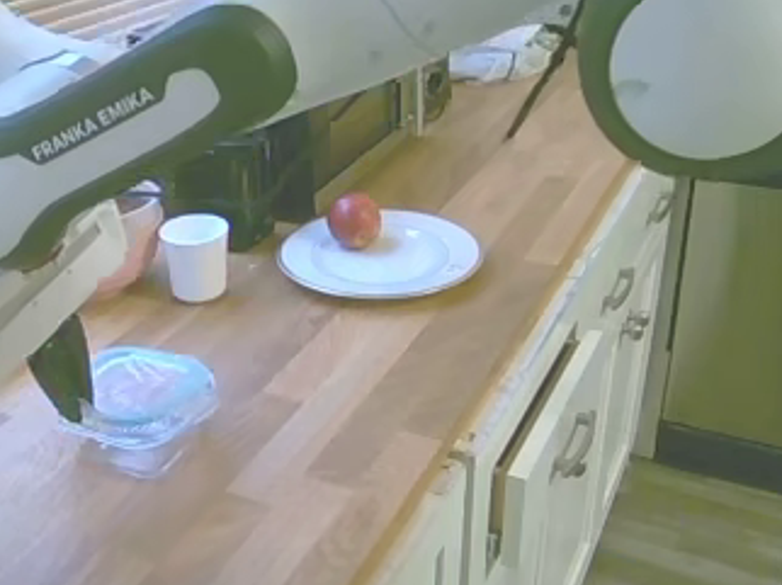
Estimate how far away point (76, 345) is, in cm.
78.9
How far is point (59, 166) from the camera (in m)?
0.512
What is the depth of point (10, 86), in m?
0.577
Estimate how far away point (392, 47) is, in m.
0.465
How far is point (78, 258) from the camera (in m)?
0.766
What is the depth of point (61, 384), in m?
0.779
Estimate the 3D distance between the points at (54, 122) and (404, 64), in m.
0.182
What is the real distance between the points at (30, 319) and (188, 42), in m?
0.331
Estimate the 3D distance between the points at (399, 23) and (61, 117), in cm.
17.8
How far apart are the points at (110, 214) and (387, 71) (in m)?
0.360
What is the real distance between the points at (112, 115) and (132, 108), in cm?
1.2
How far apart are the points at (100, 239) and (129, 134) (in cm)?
30.6
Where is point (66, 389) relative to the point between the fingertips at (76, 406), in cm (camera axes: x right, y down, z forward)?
-0.2, -1.8, -3.2
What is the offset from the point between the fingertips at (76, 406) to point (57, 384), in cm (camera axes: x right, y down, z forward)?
-1.0, -2.2, -3.4
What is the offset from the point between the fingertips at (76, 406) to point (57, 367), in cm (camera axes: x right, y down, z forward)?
-0.7, -3.8, -4.7
